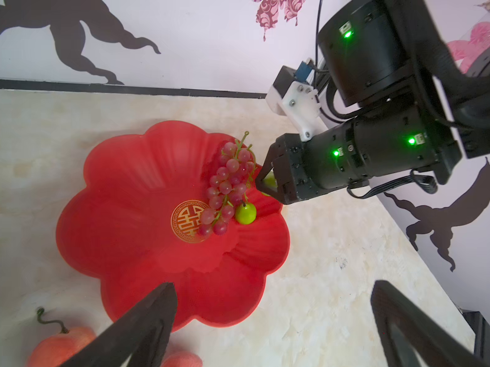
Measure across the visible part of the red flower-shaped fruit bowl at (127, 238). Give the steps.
Real size ≈ 23.9 cm
Edges: (107, 139), (237, 322)
Size in the image = √((237 - 107)² + (322 - 139)²) = 224 px
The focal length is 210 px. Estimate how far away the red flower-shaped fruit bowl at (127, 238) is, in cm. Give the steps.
Depth = focal length · real size / size in the image = 210 · 23.9 / 224 = 22.4 cm
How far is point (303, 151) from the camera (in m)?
0.22
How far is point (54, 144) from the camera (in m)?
0.26
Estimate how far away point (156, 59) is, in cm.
38.1
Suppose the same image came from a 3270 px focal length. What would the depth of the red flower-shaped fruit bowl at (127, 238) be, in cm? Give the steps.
Depth = focal length · real size / size in the image = 3270 · 23.9 / 224 = 348.9 cm
